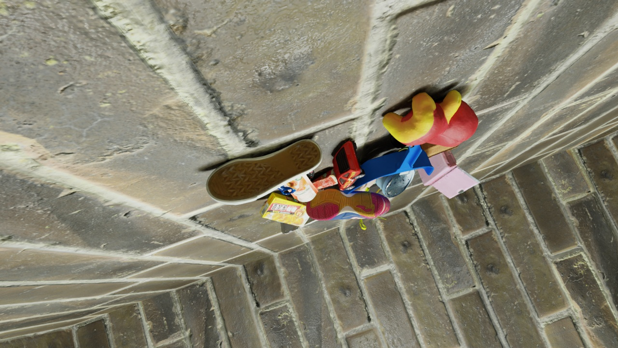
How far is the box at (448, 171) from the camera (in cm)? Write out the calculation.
Edges: (429, 157), (462, 192)
Real span ≈ 15.5 cm
Span in the image = √((462 − 429)² + (192 − 157)²) = 48 px
Focal length ≈ 440 px
Depth = focal length × real span / span in the image = 440 × 15.5 / 48 = 142.1 cm
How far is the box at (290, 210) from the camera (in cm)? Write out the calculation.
Edges: (271, 193), (310, 222)
Real span ≈ 15.3 cm
Span in the image = √((310 − 271)² + (222 − 193)²) = 49 px
Depth = focal length × real span / span in the image = 440 × 15.3 / 49 = 137.4 cm
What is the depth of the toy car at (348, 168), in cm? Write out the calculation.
Edges: (341, 145), (352, 185)
Real span ≈ 9.8 cm
Span in the image = √((352 − 341)² + (185 − 145)²) = 41 px
Depth = focal length × real span / span in the image = 440 × 9.8 / 41 = 105.2 cm
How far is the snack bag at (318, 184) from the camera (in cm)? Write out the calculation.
Edges: (291, 195), (336, 177)
Real span ≈ 13.6 cm
Span in the image = √((336 − 291)² + (195 − 177)²) = 48 px
Depth = focal length × real span / span in the image = 440 × 13.6 / 48 = 124.7 cm
